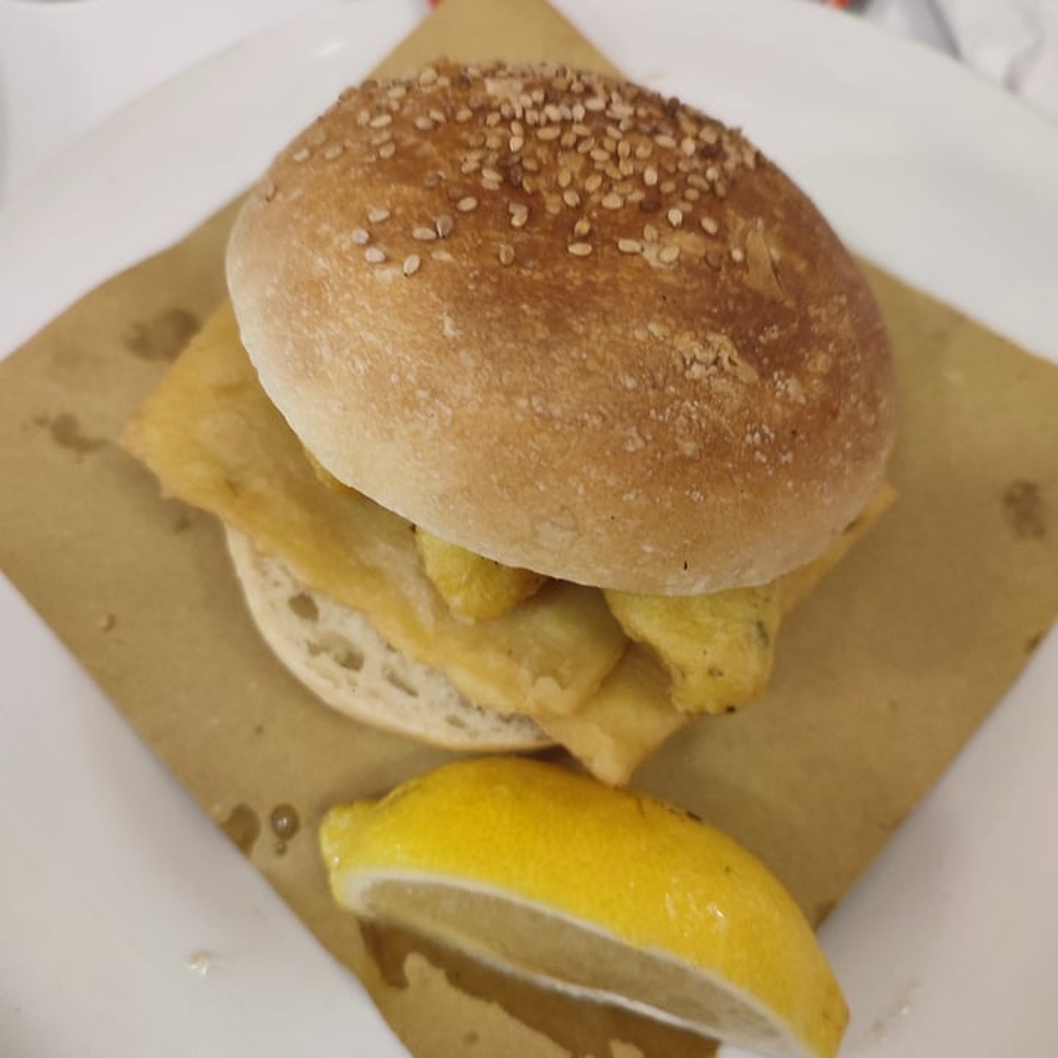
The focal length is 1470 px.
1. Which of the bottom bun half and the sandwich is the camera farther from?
The bottom bun half.
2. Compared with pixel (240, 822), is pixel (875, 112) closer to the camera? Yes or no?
No.
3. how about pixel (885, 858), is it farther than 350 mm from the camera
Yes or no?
No.
